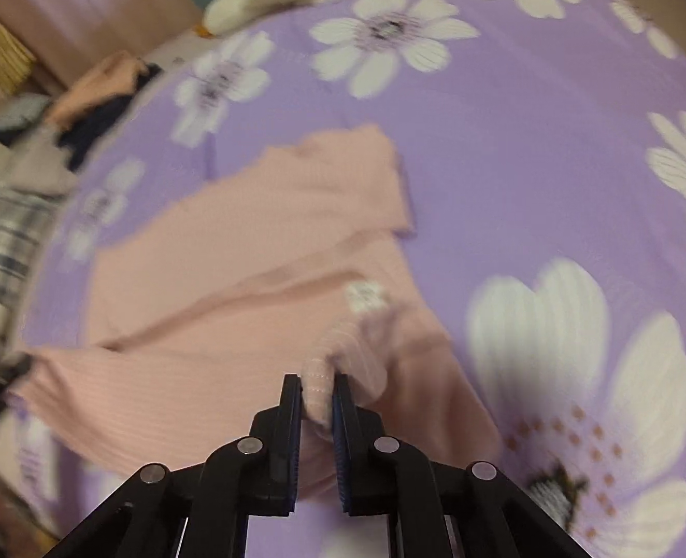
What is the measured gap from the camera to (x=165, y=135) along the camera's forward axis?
49.1 cm

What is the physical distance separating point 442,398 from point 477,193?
5.52 inches

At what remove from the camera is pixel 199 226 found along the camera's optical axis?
11.42 inches

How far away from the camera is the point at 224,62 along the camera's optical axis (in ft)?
1.472

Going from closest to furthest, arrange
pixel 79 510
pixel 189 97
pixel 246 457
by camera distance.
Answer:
pixel 246 457 → pixel 79 510 → pixel 189 97

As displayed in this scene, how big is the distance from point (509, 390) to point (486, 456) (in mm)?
35

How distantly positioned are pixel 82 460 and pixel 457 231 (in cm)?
39.0

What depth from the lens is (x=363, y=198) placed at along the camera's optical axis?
22.3cm

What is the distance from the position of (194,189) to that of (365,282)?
10.43 inches

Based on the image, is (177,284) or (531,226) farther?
(177,284)

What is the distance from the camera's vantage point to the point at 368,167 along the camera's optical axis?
0.230m

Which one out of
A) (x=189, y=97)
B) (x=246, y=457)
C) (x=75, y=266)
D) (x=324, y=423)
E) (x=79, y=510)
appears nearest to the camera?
(x=246, y=457)

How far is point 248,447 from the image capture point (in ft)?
0.238

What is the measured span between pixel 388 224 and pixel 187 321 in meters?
0.170

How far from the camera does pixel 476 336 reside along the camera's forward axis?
0.531ft

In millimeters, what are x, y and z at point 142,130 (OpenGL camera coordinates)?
(-416, 328, -532)

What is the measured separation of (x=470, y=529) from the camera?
54mm

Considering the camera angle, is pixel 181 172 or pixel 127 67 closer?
pixel 181 172

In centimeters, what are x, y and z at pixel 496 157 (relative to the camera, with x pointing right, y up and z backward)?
(11.9, 9.4, -21.4)

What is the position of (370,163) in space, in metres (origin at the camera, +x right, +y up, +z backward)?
(0.022, 0.087, -0.231)

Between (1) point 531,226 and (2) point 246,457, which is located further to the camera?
(1) point 531,226

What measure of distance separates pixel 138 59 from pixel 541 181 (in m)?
0.905

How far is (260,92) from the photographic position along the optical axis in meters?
0.391
